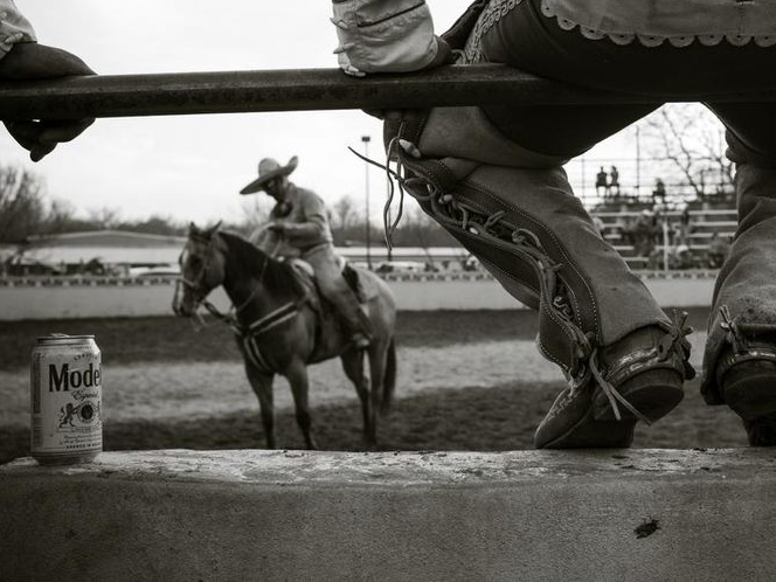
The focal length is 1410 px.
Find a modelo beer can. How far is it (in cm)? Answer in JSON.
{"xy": [64, 399], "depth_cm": 140.7}
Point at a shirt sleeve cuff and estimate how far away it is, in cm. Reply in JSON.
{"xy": [385, 41], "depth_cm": 139.5}
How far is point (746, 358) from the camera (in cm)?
135.1
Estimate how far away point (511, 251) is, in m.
1.475
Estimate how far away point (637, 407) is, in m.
1.373
